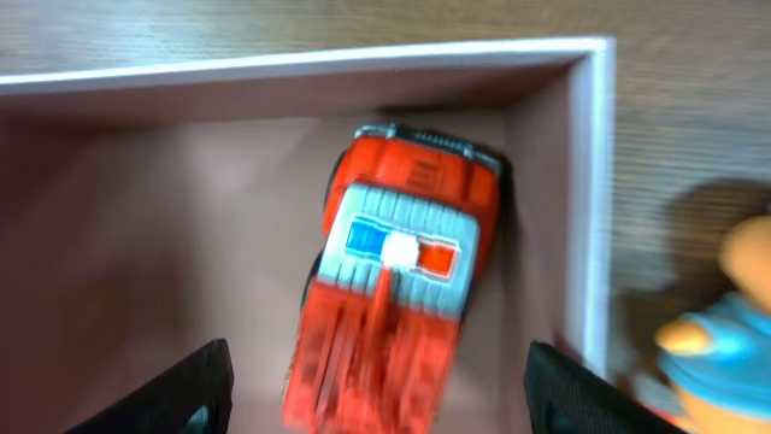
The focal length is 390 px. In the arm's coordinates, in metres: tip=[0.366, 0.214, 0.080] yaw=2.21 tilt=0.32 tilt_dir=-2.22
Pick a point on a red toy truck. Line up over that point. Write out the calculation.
Red toy truck: at (413, 191)
Spot straight below the gripper: (387, 328)
Error right in the picture ≈ 0.006 m
Error up in the picture ≈ 0.039 m
Picture right, in the arm's axes = (cos(yaw), sin(yaw)) = (cos(2.21), sin(2.21)) = (-0.597, 0.803)
Picture up, in the arm's axes = (-sin(yaw), cos(yaw)) = (-0.803, -0.597)
Move = error right × picture right + error up × picture up = 0.006 × (-0.597, 0.803) + 0.039 × (-0.803, -0.597) = (-0.035, -0.018) m
Target = tip + move = (0.366, 0.214) + (-0.035, -0.018) = (0.331, 0.196) m
Length of the move = √((-0.035)² + (-0.018)²) = 0.039 m
Already lined up (within 0.02 m)? 0.039 ≥ 0.02, so no
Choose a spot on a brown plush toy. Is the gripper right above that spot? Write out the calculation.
Brown plush toy: at (713, 341)
Spot straight below the gripper: (387, 328)
Error right in the picture ≈ 0.119 m
Error up in the picture ≈ -0.017 m
Picture right, in the arm's axes = (cos(yaw), sin(yaw)) = (cos(2.21), sin(2.21)) = (-0.597, 0.803)
Picture up, in the arm's axes = (-sin(yaw), cos(yaw)) = (-0.803, -0.597)
Move = error right × picture right + error up × picture up = 0.119 × (-0.597, 0.803) + (-0.017) × (-0.803, -0.597) = (-0.057, 0.106) m
Target = tip + move = (0.366, 0.214) + (-0.057, 0.106) = (0.309, 0.320) m
Length of the move = √((-0.057)² + 0.106²) = 0.120 m
Lined up (within 0.02 m)? 0.120 ≥ 0.02, so no
